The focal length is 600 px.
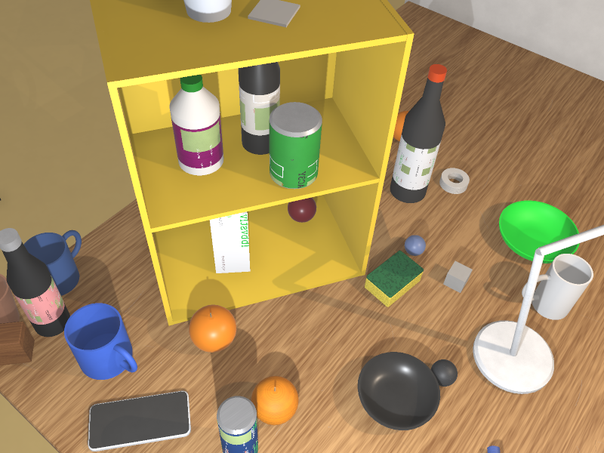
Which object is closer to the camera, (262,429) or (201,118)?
(201,118)

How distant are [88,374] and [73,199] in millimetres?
1252

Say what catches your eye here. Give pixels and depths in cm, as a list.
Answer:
- can (238,426): 77.9 cm
- ball (445,372): 94.3 cm
- mug (97,334): 99.7 cm

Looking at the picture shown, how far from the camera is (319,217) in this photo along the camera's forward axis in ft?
3.89

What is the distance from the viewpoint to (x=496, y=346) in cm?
100.3

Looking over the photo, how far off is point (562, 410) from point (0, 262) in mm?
1666

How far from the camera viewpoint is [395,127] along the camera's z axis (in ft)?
4.32

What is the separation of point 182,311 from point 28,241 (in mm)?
288

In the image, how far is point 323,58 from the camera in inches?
38.17

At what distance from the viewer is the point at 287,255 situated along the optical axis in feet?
3.68

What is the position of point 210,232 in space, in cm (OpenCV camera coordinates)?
(-17.7, 1.1, 115.1)

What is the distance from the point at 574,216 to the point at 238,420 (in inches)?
32.66

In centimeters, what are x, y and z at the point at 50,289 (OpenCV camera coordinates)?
(-39.5, 9.9, 93.3)

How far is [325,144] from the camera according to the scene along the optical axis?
37.74 inches

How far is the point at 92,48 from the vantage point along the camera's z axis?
104.44 inches

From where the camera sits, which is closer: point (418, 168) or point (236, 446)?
point (236, 446)

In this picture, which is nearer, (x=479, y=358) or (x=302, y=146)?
(x=302, y=146)

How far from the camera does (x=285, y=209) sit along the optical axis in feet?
3.93
